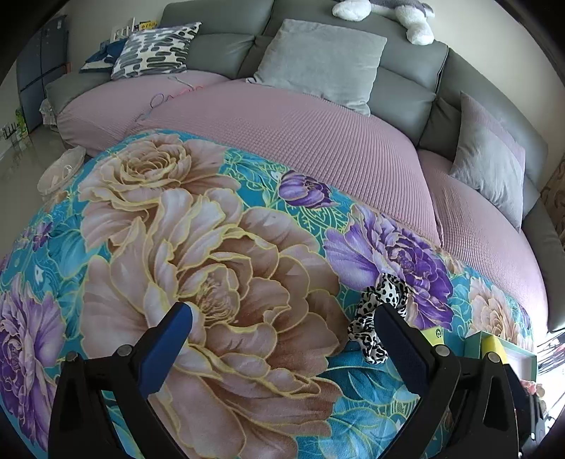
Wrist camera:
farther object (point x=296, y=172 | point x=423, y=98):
Point x=423, y=98
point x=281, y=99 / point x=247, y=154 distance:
0.296 metres
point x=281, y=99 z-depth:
0.476 metres
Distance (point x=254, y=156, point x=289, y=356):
0.274 metres
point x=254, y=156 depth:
0.312 metres
